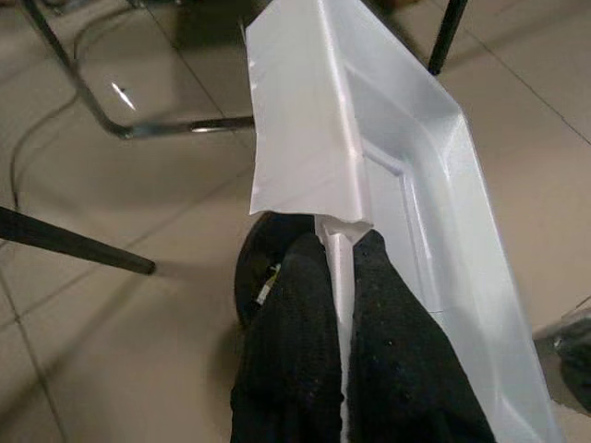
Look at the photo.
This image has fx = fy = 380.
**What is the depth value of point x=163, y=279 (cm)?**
About 65.6 cm

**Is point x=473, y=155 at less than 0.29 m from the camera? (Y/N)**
Y

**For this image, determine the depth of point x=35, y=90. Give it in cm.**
About 79.3 cm

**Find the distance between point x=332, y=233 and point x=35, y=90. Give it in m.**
About 0.951 m

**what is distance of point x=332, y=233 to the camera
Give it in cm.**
About 8.2 cm

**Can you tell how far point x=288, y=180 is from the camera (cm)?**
About 9.9 cm

